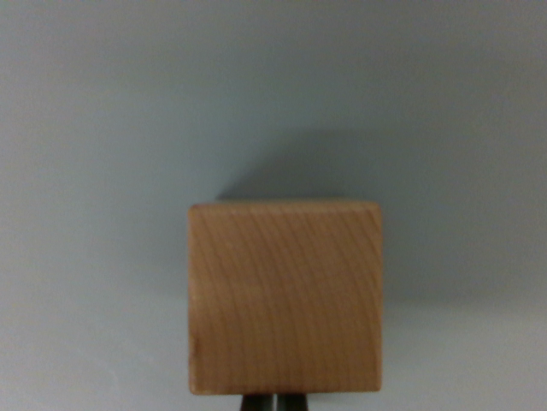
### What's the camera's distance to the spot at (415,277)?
Approximately 158 millimetres

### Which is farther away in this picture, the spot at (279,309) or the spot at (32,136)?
The spot at (32,136)

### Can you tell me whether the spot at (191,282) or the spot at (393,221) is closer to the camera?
The spot at (191,282)

